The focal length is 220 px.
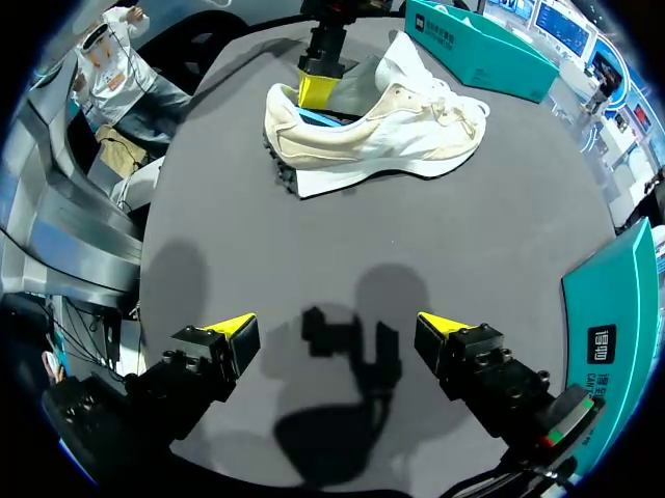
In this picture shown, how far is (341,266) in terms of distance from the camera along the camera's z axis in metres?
0.221

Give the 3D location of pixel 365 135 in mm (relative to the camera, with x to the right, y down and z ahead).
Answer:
(24, -91, 177)

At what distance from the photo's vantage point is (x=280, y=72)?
0.365 metres

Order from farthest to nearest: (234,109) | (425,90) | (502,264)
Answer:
(234,109) > (502,264) > (425,90)

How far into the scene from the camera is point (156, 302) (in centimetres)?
21.8

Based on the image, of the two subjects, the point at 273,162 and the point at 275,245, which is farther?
the point at 273,162

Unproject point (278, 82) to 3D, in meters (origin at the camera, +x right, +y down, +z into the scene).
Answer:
(-0.116, -0.313, 0.347)

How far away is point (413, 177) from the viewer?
25.0cm

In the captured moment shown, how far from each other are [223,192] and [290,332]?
0.198 meters

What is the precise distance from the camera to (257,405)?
6.86 inches

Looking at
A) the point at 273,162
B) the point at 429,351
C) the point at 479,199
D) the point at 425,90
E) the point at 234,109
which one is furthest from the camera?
the point at 234,109

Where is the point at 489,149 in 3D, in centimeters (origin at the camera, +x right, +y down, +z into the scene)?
(23.6, -13.8, 26.0)

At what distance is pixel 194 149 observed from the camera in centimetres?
30.2

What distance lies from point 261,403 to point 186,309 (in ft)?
0.464

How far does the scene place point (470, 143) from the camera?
0.214 m

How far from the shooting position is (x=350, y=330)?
0.199m

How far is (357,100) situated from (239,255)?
21.6 cm

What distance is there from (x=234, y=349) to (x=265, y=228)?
17.8 centimetres

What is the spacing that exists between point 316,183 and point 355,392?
0.222 m

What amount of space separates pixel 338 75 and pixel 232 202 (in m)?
0.199

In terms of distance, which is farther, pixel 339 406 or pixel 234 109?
pixel 234 109

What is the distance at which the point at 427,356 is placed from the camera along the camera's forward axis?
87mm

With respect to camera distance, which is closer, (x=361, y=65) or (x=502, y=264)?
(x=361, y=65)
